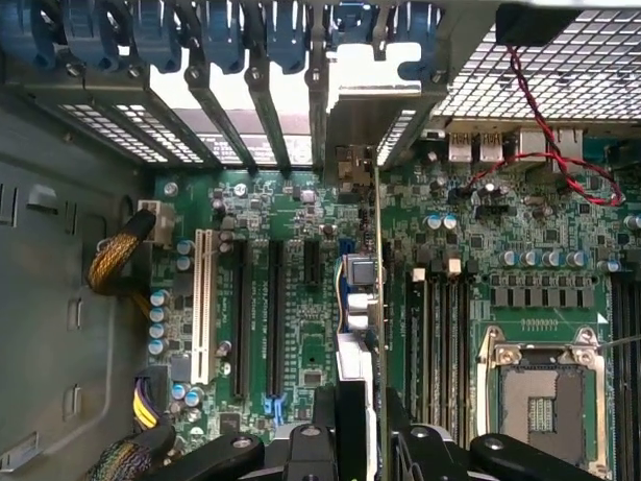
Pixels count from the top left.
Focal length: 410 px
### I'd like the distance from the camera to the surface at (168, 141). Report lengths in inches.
Close to 7.8 in.

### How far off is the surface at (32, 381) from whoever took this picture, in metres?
The depth is 0.155 m.

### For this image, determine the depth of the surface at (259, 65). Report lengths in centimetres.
Somewhere near 13.8 cm.

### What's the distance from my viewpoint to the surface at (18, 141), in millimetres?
Close to 147 mm.

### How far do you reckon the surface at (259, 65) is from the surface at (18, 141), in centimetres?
Around 9.1 cm, point to point.

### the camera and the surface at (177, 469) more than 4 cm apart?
yes

